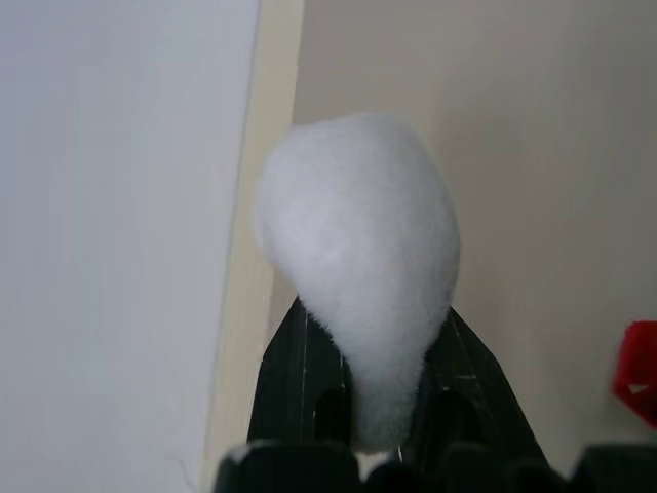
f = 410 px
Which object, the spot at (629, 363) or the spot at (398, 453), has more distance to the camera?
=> spot at (629, 363)
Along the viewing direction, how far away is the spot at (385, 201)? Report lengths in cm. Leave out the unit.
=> 6.2
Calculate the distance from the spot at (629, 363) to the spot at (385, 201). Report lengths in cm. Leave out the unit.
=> 8.8
